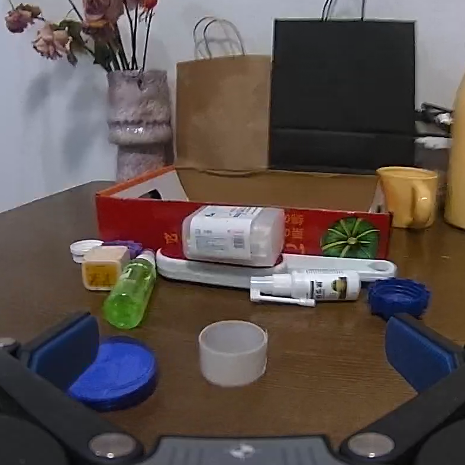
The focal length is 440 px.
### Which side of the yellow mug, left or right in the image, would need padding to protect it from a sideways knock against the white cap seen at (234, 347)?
left

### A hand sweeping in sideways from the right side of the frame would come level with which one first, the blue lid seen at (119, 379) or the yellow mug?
the yellow mug

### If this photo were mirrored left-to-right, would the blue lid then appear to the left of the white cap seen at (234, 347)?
no

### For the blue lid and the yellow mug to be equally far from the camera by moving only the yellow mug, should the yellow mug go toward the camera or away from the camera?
toward the camera

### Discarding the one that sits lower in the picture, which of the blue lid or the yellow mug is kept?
the yellow mug

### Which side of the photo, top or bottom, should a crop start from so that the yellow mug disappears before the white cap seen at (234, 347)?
top

